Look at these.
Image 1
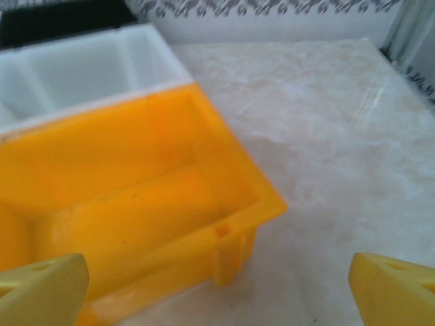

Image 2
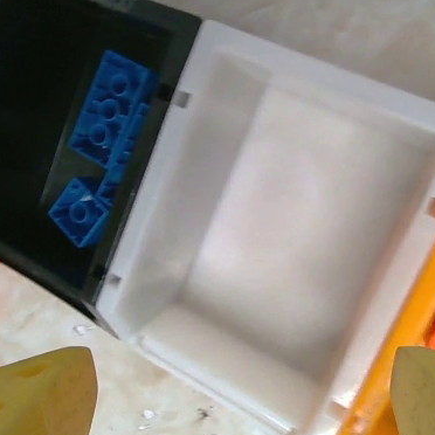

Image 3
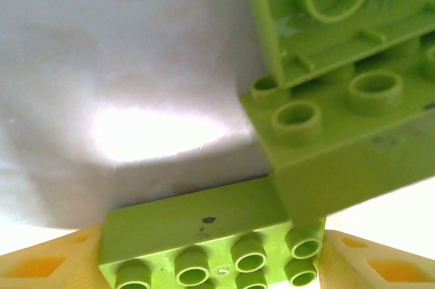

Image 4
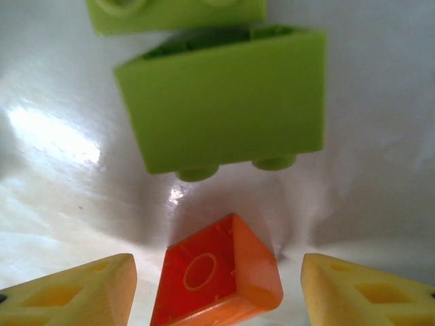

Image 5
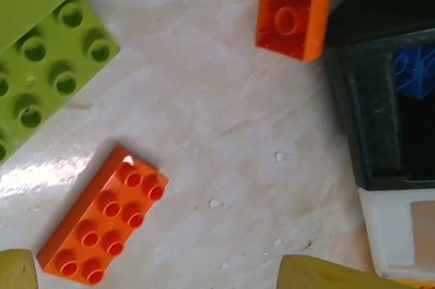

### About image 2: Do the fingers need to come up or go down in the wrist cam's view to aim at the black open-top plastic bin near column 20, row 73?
Up

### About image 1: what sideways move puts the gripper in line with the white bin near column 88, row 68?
Left 0.129 m

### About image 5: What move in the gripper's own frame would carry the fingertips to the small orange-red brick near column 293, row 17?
Right 0.061 m, then up 0.027 m, then forward 0.126 m

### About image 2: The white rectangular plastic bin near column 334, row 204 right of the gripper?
Yes

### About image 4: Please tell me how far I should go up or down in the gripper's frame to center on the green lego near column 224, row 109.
Up 0.062 m

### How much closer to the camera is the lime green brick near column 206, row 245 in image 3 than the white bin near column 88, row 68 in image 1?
0.189 m

